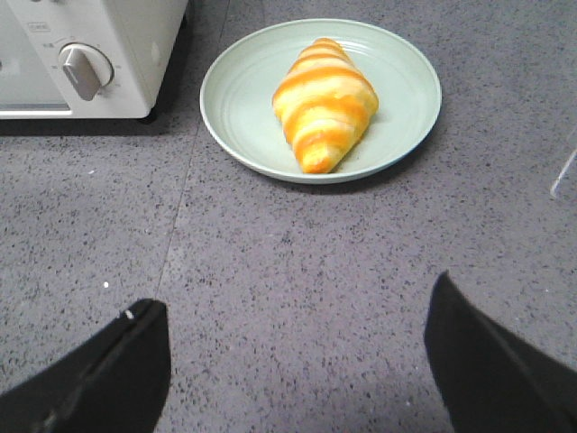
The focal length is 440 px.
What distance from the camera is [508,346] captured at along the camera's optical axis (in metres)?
0.084

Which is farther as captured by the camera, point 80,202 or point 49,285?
point 80,202

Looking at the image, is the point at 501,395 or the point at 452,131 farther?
the point at 452,131

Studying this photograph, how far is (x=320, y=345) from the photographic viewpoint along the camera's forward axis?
0.882ft

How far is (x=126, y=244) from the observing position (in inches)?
12.58

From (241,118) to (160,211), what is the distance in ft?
0.352

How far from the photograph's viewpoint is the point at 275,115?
0.359 meters

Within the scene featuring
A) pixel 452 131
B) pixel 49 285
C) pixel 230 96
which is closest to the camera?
pixel 49 285

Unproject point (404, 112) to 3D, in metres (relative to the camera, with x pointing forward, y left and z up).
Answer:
(0.372, -0.099, 0.078)

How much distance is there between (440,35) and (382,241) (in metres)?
0.254

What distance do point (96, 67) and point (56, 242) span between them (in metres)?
0.128

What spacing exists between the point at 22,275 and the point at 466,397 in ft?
1.012

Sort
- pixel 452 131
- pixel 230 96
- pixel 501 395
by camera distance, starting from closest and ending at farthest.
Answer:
pixel 501 395
pixel 452 131
pixel 230 96

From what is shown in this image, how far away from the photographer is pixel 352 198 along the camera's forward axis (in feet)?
1.088

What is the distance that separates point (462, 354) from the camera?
94 mm

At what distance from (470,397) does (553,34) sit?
1.512 ft

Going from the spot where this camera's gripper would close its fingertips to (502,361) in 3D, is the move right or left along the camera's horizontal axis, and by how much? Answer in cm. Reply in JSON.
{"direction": "right", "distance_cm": 3.6}

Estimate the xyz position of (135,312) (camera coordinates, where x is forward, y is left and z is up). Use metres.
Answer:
(0.103, 0.034, -0.024)

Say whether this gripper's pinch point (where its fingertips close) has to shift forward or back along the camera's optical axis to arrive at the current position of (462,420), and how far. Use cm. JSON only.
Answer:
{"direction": "back", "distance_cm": 2.1}

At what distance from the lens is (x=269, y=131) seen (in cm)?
37.2

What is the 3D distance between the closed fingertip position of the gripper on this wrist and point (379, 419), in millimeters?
160

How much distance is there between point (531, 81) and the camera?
0.397m

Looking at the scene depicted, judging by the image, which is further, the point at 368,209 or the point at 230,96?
the point at 230,96

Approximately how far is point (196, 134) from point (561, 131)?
11.74 inches

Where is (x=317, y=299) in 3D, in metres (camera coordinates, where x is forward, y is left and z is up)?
(0.286, -0.021, -0.060)

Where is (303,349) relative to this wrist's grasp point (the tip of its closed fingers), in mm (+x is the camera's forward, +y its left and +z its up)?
(152, -8, -54)

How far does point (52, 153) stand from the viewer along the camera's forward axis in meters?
0.377
